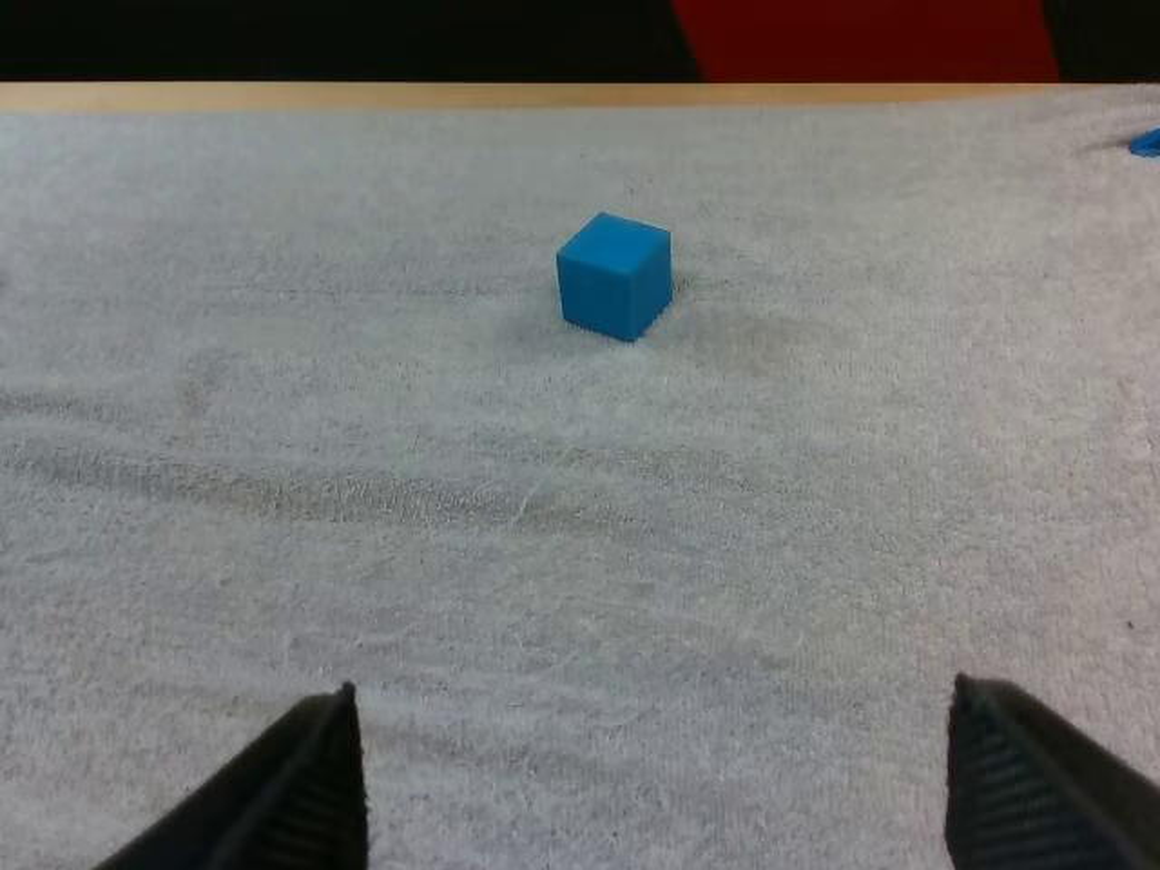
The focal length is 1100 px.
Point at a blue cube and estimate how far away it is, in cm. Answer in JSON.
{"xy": [613, 267], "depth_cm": 50.0}
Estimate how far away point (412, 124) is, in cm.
70.6
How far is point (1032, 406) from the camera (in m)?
0.464
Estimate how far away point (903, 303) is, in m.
0.522
